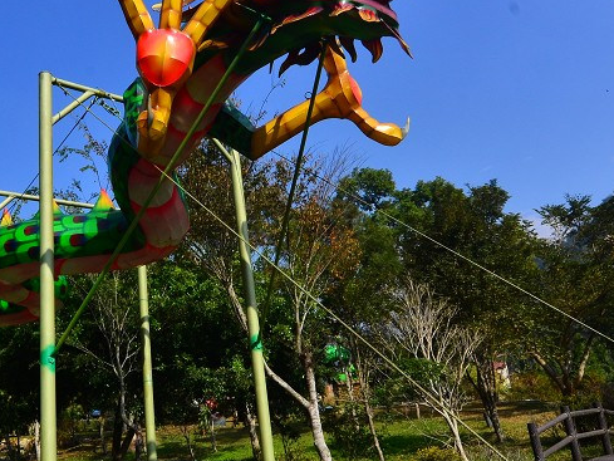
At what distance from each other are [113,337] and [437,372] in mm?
7152

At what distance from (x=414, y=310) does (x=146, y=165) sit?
38.5ft

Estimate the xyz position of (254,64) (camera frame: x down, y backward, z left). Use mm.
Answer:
(-1303, -5253, 422)

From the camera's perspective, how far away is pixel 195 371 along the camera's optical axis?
15673mm

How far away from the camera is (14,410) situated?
1822cm

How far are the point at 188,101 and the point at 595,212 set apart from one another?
1378 inches

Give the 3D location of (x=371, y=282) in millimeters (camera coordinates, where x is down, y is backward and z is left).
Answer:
(1353, -18752, -1624)

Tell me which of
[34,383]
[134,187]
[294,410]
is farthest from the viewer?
[294,410]

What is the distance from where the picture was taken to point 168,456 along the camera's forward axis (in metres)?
23.9

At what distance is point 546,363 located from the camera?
28.9m

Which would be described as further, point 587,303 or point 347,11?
point 587,303

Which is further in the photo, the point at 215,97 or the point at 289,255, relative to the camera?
the point at 289,255

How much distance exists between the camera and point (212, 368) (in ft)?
54.8

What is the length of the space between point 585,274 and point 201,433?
57.6ft

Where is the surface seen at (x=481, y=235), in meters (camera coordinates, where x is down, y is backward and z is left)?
(0.12, -23.36, -5.55)

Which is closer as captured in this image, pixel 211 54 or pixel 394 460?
pixel 211 54

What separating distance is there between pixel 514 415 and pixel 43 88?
2900 cm

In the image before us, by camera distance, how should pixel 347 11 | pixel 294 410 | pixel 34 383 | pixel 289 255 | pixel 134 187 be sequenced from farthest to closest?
pixel 294 410 > pixel 34 383 > pixel 289 255 > pixel 134 187 > pixel 347 11

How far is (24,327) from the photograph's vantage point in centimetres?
1620

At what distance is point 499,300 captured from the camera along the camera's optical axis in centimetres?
1983

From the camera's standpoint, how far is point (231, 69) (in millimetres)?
5177

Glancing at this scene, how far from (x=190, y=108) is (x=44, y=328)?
2172 millimetres

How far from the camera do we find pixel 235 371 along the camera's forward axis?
1594 cm
